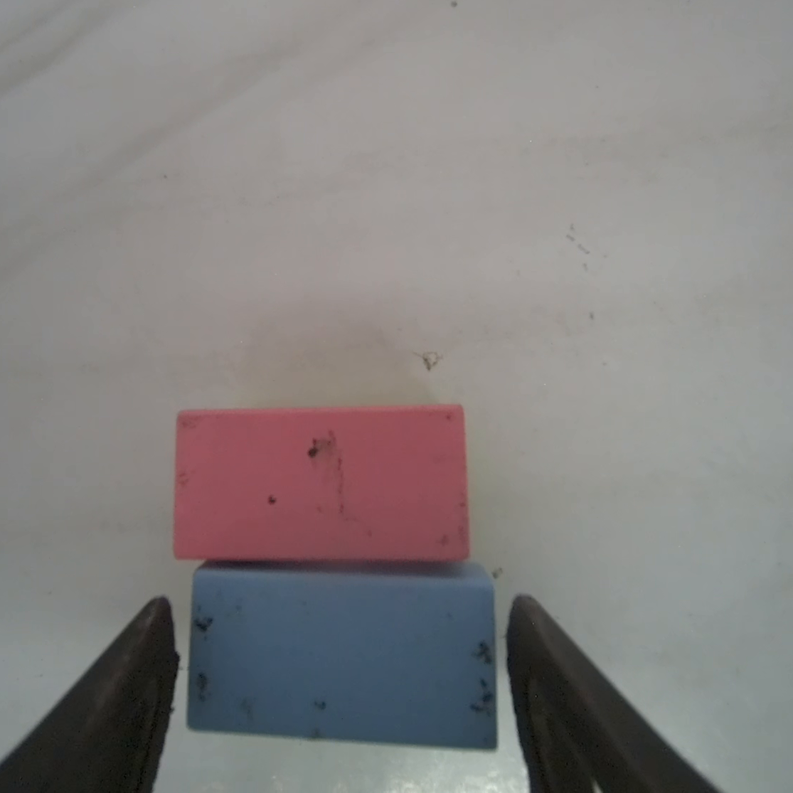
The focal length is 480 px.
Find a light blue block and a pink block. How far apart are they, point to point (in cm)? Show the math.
Light blue block: pixel (341, 661), depth ~ 9.5 cm
Pink block: pixel (320, 483), depth ~ 9.9 cm
Offset across the image ~ 3.2 cm
Depth offset = 9.9 - 9.5 = 0.4 cm
Total distance = sqrt(offset across the image**2 + depth offset**2) = sqrt(3.2**2 + 0.4**2) = 3.2 cm
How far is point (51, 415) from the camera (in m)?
0.136
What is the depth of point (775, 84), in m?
0.128
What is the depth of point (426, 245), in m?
0.132
